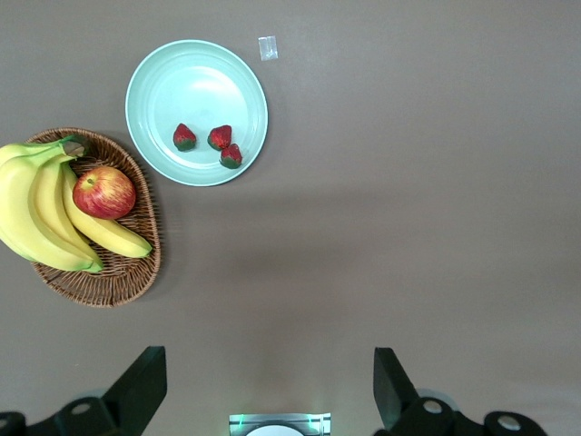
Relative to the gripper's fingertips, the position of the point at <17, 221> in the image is higher.
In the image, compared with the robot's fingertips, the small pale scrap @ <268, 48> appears higher.
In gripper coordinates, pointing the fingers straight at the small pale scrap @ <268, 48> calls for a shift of 0.025 meters to the left and 0.275 meters up.
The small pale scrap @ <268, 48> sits 0.447 meters from the gripper's fingertips.
